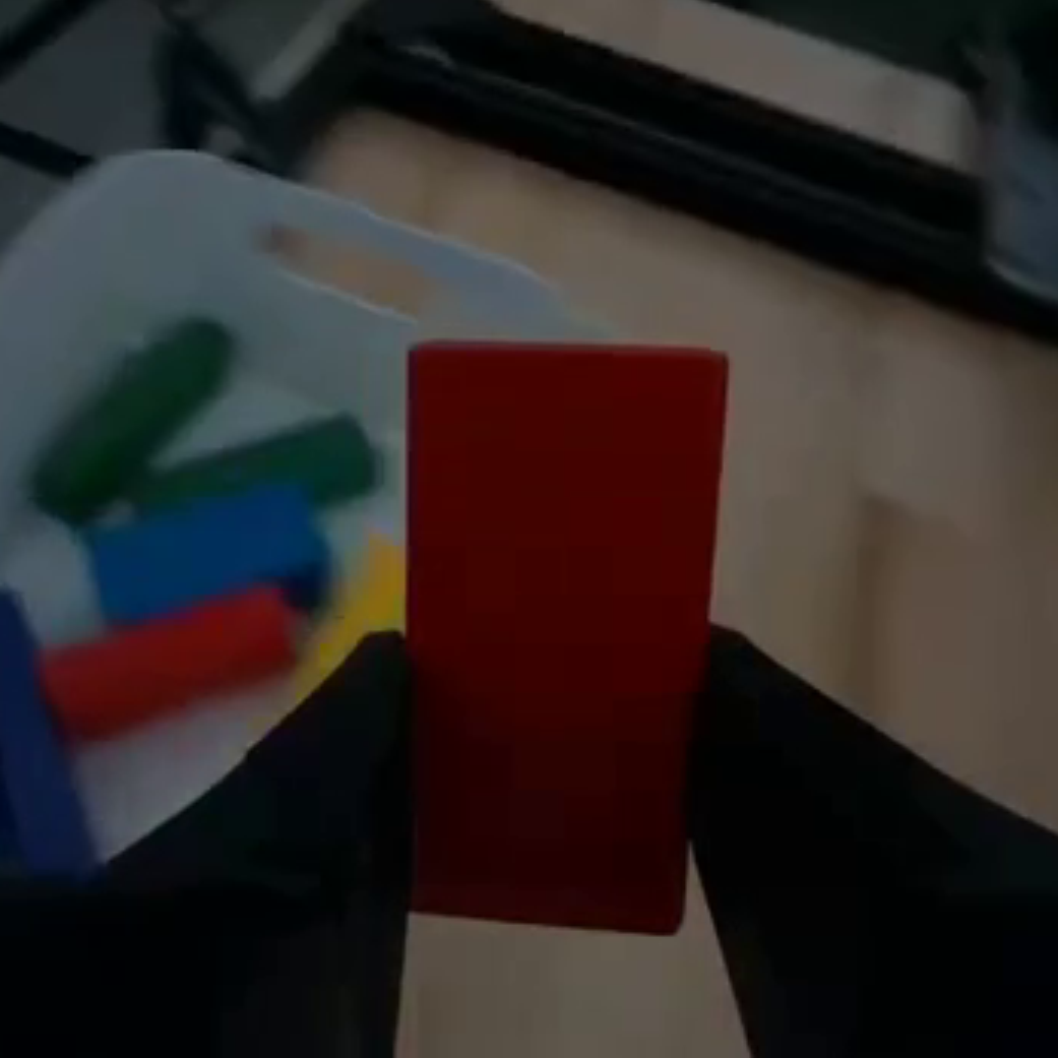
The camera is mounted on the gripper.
**Question:** If a sensor reports each object's distance from the lens in meters, which reading would be higher, the long red rectangular bar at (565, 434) or the stray block at (218, 544)?
**Answer:** the stray block

**Question:** If you removed whichever of the long red rectangular bar or the stray block at (218, 544) is further right in the image, which would remain?
**Answer:** the stray block

**Question:** From the camera's view, does putting your hand on the right side of the stray block at (218, 544) and pushing move the stray block at (218, 544) toward the long red rectangular bar?
**Answer:** no

